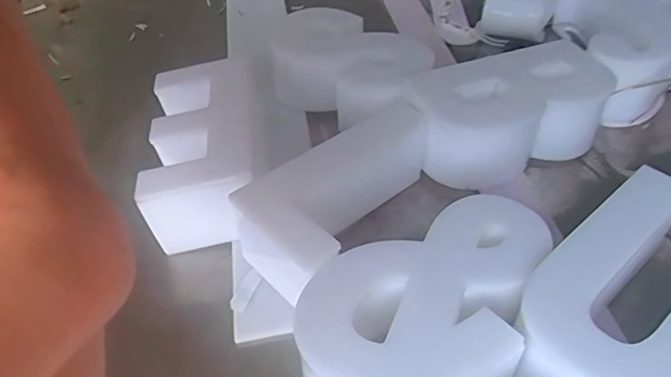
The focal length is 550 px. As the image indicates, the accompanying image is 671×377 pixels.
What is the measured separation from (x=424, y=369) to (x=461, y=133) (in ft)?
0.439

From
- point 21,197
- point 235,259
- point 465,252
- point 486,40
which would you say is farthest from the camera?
point 486,40

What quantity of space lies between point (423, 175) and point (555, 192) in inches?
2.88

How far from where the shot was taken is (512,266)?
0.706 ft

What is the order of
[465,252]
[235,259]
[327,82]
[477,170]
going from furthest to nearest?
[327,82] > [477,170] > [235,259] > [465,252]

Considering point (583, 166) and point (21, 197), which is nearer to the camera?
point (21, 197)

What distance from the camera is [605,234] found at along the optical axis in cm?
22.6

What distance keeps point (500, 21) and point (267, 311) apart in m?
0.283

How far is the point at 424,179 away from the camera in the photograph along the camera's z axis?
31.1 cm

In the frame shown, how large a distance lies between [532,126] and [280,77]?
166 mm

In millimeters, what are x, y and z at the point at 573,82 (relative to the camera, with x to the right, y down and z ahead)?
(131, -58, 304)

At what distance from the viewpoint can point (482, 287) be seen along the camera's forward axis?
0.211 m

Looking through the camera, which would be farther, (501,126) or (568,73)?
(568,73)

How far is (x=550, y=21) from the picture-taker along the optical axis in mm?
425

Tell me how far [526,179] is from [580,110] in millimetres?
47

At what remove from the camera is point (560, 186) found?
308 mm

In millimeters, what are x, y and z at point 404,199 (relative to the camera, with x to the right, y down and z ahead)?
(38, 6, 307)

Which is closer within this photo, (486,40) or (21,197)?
(21,197)

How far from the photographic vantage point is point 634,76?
31.2cm

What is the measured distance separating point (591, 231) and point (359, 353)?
4.27 inches

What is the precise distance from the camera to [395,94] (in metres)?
0.309

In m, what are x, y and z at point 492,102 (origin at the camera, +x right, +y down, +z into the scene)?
(0.084, -0.046, 0.297)

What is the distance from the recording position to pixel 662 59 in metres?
0.304
